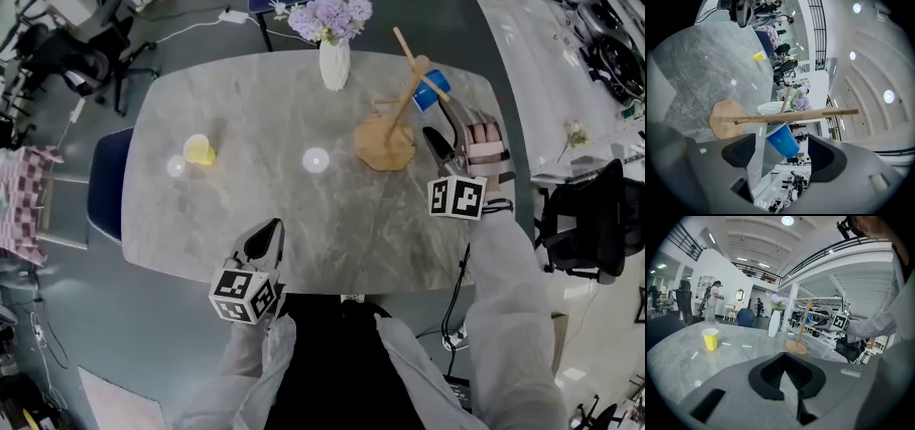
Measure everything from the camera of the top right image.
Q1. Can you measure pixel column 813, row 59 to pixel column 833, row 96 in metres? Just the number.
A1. 5.43

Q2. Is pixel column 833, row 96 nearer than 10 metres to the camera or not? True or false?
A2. True

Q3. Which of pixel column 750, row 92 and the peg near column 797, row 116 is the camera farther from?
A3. pixel column 750, row 92

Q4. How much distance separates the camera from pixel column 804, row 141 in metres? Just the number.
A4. 4.33

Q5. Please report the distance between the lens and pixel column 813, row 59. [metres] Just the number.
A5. 3.72

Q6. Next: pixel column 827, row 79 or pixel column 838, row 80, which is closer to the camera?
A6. pixel column 827, row 79

